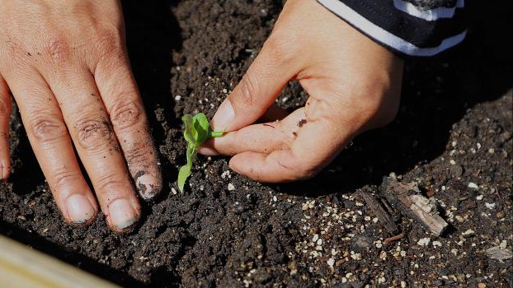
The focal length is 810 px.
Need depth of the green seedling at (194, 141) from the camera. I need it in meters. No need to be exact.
0.41
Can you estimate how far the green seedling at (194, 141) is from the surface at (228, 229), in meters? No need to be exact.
0.05
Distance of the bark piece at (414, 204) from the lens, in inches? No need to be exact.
17
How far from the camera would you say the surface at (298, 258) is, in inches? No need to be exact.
16
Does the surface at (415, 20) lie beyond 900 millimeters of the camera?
no
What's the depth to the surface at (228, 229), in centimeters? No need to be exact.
40
